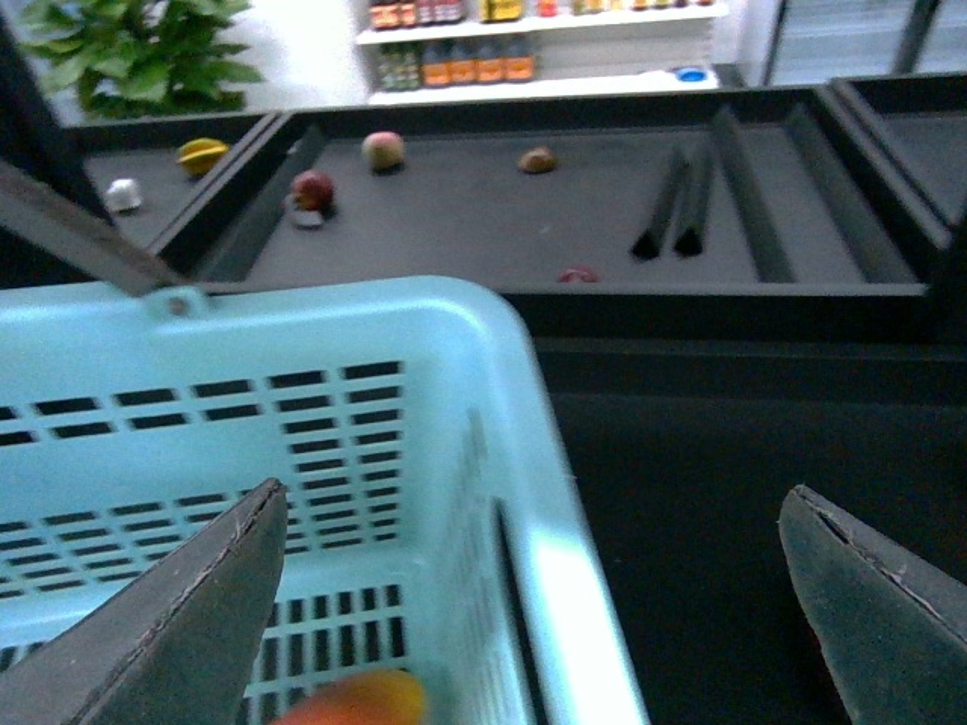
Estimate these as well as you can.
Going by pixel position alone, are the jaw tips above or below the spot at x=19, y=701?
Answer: above
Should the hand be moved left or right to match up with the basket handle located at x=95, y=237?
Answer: left
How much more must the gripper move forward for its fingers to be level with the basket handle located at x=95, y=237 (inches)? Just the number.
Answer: 5
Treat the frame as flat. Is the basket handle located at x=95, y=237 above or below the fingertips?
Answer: above
